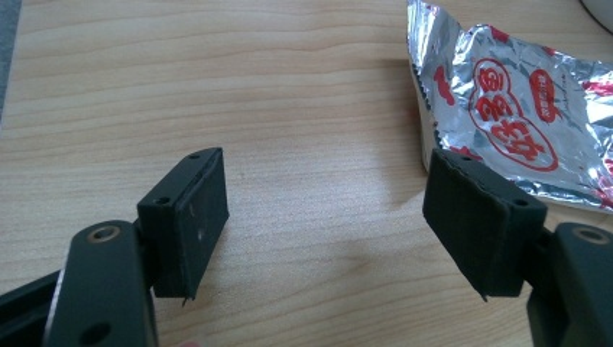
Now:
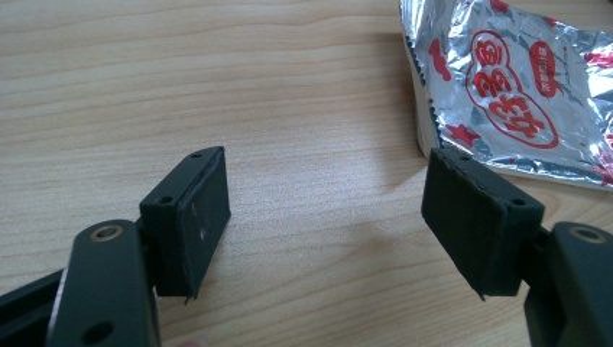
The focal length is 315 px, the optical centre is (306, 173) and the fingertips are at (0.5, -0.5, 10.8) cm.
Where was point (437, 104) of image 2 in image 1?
[441, 126]
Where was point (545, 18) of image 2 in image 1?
[545, 47]
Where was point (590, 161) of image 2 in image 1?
[589, 184]
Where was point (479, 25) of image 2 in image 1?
[481, 53]
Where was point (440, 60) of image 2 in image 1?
[444, 85]
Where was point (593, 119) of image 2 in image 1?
[592, 144]
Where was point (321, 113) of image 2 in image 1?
[332, 133]
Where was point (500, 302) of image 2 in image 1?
[502, 318]
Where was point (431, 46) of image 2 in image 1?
[436, 73]
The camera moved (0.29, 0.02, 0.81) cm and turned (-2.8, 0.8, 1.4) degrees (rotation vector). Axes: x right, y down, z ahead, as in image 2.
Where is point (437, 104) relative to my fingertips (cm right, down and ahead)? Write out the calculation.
In image 1: (441, 126)
Lens distortion: small
Without the rotation = (441, 126) rotated by (2.8, -0.8, -1.4) degrees = (436, 107)
Shift in y = 107 - 104 = 3 px, too small to triangulate
Depth ≈ 14.8 cm
Right of the camera = (x - centre x) × depth / focal length = (437 - 306) × 14.8 / 315 = 6.2 cm
Down from the camera = (y - centre y) × depth / focal length = (104 - 173) × 14.8 / 315 = -3.2 cm
From the fingertips = (right, down, depth) - fingertips = (6.2, -3.2, 14.8) - (0.5, -0.5, 10.8) = (5.7, -2.7, 4.0) cm
Between the fingers? no
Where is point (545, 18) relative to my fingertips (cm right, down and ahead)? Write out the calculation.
In image 1: (545, 47)
Lens distortion: small
Without the rotation = (545, 47) rotated by (2.8, -0.8, -1.4) degrees = (540, 24)
Shift in y = 24 - 18 = 6 px, too small to triangulate
Depth ≈ 17.6 cm
Right of the camera ≈ 13.5 cm
Down from the camera ≈ -8.8 cm
From the fingertips = (right, down, depth) - fingertips = (13.5, -8.8, 17.6) - (0.5, -0.5, 10.8) = (13.0, -8.3, 6.8) cm
Between the fingers? no
